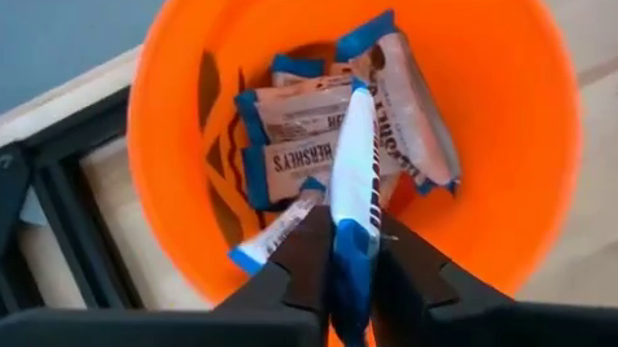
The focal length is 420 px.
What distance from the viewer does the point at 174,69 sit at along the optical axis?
15.1 cm

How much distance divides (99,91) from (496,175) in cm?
22.3

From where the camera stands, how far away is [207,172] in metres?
0.19

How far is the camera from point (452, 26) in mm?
165

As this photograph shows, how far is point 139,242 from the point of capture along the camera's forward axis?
0.826ft

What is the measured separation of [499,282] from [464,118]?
0.08 metres

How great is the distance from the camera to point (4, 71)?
0.843 ft

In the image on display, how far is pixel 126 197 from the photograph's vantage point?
251 millimetres

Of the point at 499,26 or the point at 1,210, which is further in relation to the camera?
the point at 1,210

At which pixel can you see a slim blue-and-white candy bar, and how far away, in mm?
[355, 179], 93 mm

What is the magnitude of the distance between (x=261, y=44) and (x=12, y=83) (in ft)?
0.56

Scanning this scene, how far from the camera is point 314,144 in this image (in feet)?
0.69

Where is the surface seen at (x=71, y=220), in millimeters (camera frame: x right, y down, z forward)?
(-133, 26, 236)

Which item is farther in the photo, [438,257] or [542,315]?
[438,257]

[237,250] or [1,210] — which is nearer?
[237,250]

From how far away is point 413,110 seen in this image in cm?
18.7

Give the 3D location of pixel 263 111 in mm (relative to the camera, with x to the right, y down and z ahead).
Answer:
(-23, -31, 210)

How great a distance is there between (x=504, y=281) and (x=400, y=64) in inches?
3.96
